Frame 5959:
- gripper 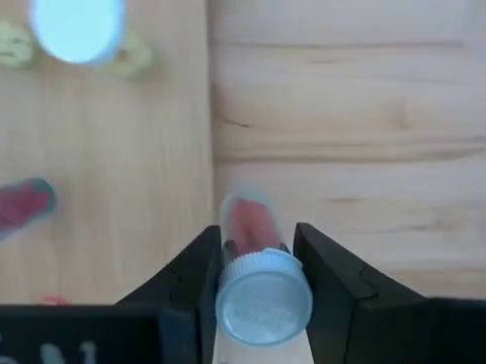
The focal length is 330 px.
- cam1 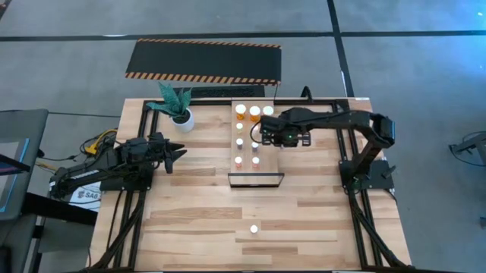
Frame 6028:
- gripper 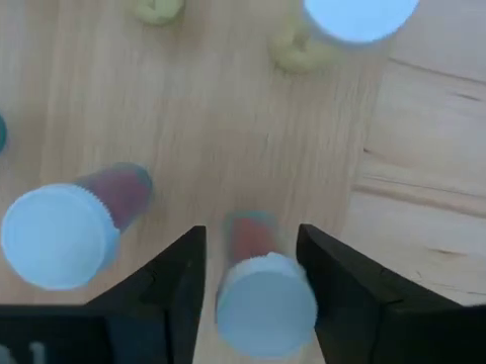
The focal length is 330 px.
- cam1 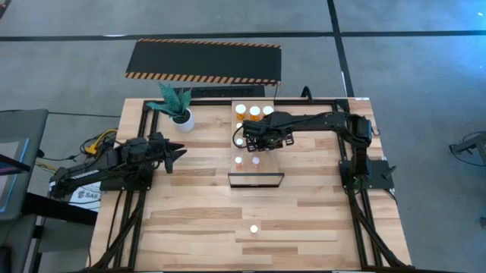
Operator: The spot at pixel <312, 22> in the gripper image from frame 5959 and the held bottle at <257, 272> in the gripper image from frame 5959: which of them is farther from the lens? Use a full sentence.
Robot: Between the spot at pixel <312, 22> in the gripper image from frame 5959 and the held bottle at <257, 272> in the gripper image from frame 5959, the object deeper in the scene is the spot at pixel <312, 22> in the gripper image from frame 5959.
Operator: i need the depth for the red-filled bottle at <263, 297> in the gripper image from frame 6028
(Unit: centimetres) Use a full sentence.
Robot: From the look of it, the red-filled bottle at <263, 297> in the gripper image from frame 6028 is 8.0 centimetres from the camera.
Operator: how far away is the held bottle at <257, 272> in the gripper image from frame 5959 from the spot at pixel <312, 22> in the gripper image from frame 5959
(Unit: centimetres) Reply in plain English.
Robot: Straight-line distance, the spot at pixel <312, 22> in the gripper image from frame 5959 to the held bottle at <257, 272> in the gripper image from frame 5959: 17.7 centimetres.
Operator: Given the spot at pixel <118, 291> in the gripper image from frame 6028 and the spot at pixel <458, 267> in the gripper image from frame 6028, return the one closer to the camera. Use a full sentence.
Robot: In the comparison between the spot at pixel <118, 291> in the gripper image from frame 6028 and the spot at pixel <458, 267> in the gripper image from frame 6028, the closer to the camera is the spot at pixel <118, 291> in the gripper image from frame 6028.
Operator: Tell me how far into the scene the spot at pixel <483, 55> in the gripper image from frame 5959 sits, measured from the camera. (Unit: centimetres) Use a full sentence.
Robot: The distance between the lens and the spot at pixel <483, 55> in the gripper image from frame 5959 is 21.2 centimetres.
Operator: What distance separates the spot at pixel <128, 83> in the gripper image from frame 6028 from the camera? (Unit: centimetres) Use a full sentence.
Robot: The camera's distance to the spot at pixel <128, 83> in the gripper image from frame 6028 comes out to 13.4 centimetres.
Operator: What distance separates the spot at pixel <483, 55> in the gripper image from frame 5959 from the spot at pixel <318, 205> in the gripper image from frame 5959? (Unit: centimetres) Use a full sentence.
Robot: A string stretched from the spot at pixel <483, 55> in the gripper image from frame 5959 to the spot at pixel <318, 205> in the gripper image from frame 5959 would measure 13.6 centimetres.
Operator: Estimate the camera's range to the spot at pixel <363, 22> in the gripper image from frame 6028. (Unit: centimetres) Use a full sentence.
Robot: The spot at pixel <363, 22> in the gripper image from frame 6028 sits 7.2 centimetres from the camera.
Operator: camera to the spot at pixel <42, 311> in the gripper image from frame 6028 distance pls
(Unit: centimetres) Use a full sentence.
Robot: Relative to the camera, the spot at pixel <42, 311> in the gripper image from frame 6028 sits at a depth of 3.4 centimetres.
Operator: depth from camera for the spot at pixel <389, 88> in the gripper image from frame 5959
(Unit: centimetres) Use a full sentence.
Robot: The image puts the spot at pixel <389, 88> in the gripper image from frame 5959 at a depth of 21.2 centimetres.
